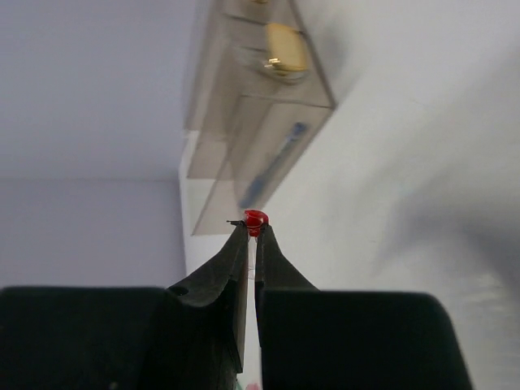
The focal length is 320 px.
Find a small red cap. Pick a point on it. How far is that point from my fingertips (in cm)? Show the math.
Where the fingertips would meet: at (254, 233), depth ≈ 14.9 cm
Small red cap: at (255, 218), depth ≈ 14.6 cm
Ahead = object depth - fingertip depth = 14.6 - 14.9 = -0.3 cm
Right of the fingertips ≈ 0.1 cm
Down from the fingertips ≈ -0.7 cm
Distance = √(ahead² + right² + down²) = √((-0.3)² + 0.1² + (-0.7)²) = 0.8 cm
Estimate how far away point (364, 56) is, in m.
0.190
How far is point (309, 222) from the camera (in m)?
0.245
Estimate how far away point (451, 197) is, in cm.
13.6
